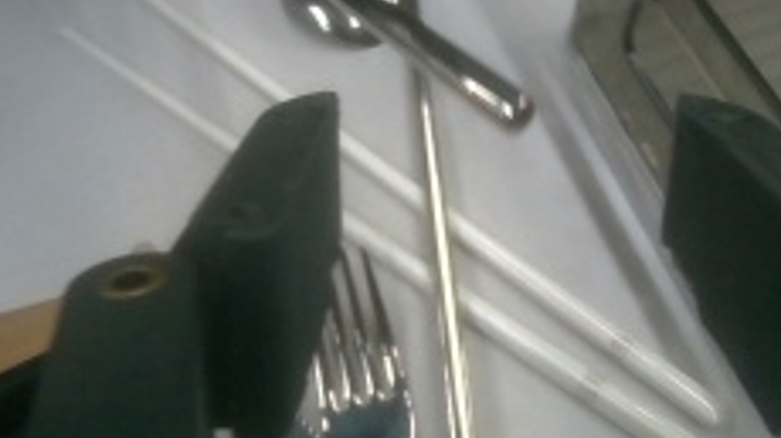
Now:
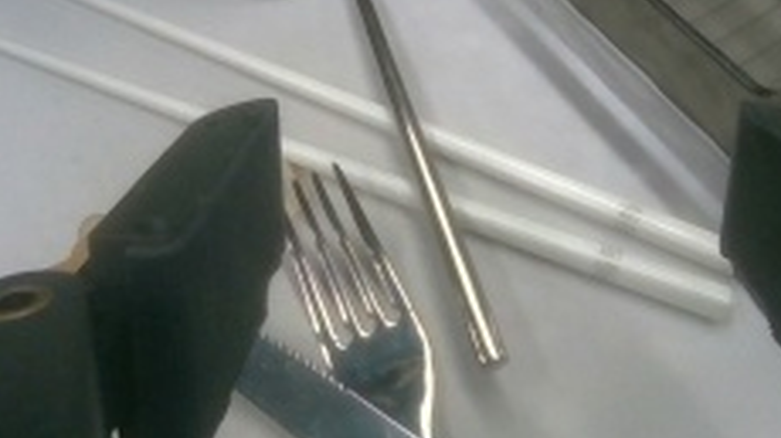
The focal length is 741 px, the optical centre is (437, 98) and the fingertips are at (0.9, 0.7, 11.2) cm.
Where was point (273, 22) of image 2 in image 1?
[334, 75]
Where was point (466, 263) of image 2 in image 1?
[461, 356]
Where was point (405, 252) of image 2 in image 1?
[410, 332]
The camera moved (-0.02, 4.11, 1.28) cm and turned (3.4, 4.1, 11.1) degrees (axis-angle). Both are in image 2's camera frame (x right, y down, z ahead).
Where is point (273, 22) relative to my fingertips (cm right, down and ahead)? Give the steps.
In image 1: (334, 75)
Lens distortion: small
Without the rotation = (334, 75) rotated by (-3.4, -4.1, -11.1) degrees = (281, 144)
Shift in y = 144 − 22 = 122 px
Pixels from centre = 144 − 98 = 46 px
Depth = (focal length × move down − pixels from centre × move ahead) / shift = (741 × 4.11 − 46 × 1.28) / 122 = (3045.51 − 58.88) / 122 = 2986.63 / 122 = 24.5 cm
Right of the camera = (x − centre x) × depth / focal length = (273 − 437) × 24.5 / 741 = -5.4 cm
Down from the camera = (y − centre y) × depth / focal length = (22 − 98) × 24.5 / 741 = -2.5 cm
Offset = (right, down, depth) − fingertips = (-5.4, -2.5, 24.5) − (0.9, 0.7, 11.2) = (-6.3, -3.2, 13.3) cm
Between the fingers? no
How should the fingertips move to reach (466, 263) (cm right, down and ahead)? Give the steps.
In image 1: (461, 356)
Lens distortion: small
Without the rotation = (461, 356) rotated by (-3.4, -4.1, -11.1) degrees = (463, 401)
Shift in y = 401 − 263 = 138 px
Pixels from centre = 401 − 98 = 303 px
Depth = (focal length × move down − pixels from centre × move ahead) / shift = (741 × 4.11 − 303 × 1.28) / 138 = (3045.51 − 387.84) / 138 = 2657.67 / 138 = 19.3 cm
Right of the camera = (x − centre x) × depth / focal length = (466 − 437) × 19.3 / 741 = 0.8 cm
Down from the camera = (y − centre y) × depth / focal length = (263 − 98) × 19.3 / 741 = 4.3 cm
Offset = (right, down, depth) − fingertips = (0.8, 4.3, 19.3) − (0.9, 0.7, 11.2) = (-0.1, 3.6, 8.1) cm
Between the fingers? no
